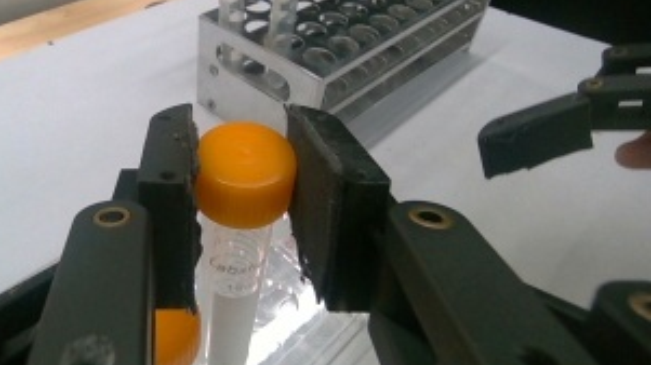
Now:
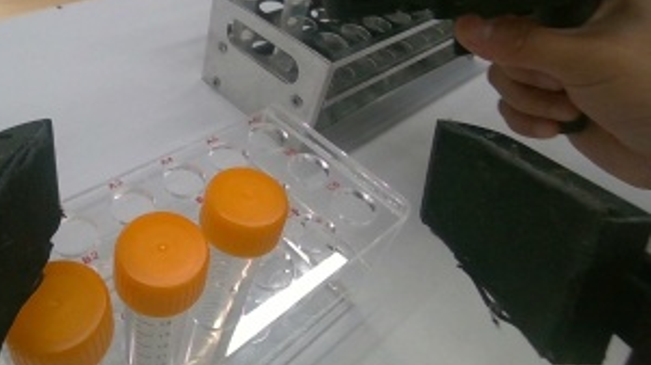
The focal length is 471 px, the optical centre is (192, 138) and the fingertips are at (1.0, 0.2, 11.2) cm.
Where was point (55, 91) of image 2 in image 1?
[52, 131]
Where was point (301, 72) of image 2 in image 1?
[293, 90]
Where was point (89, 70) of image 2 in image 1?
[85, 105]
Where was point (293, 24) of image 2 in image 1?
[280, 40]
